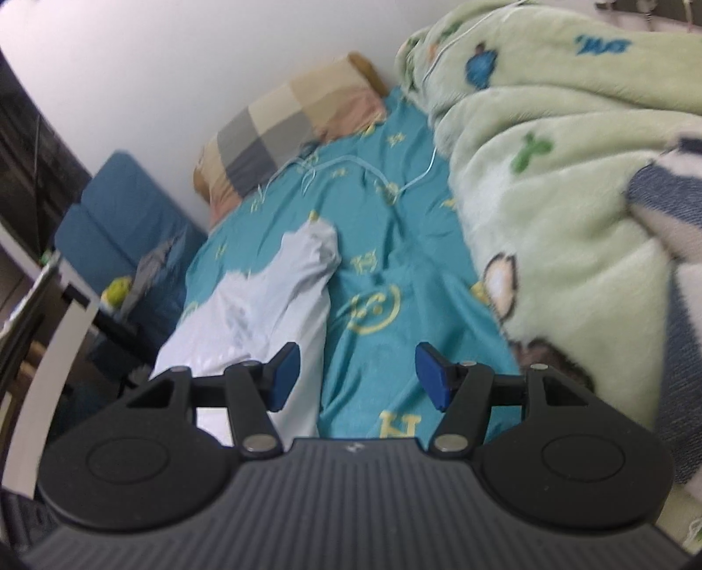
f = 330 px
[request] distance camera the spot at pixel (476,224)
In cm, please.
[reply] Approximately 25.1 cm.
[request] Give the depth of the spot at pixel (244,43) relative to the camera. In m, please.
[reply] Roughly 0.998 m from the viewpoint.
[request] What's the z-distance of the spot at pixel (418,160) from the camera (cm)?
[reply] About 59.8 cm from the camera.
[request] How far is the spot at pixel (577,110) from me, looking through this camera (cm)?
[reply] Looks like 18.6 cm.
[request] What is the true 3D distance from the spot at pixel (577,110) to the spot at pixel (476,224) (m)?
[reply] It comes to 0.130 m.
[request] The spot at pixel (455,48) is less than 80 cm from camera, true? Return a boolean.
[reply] true
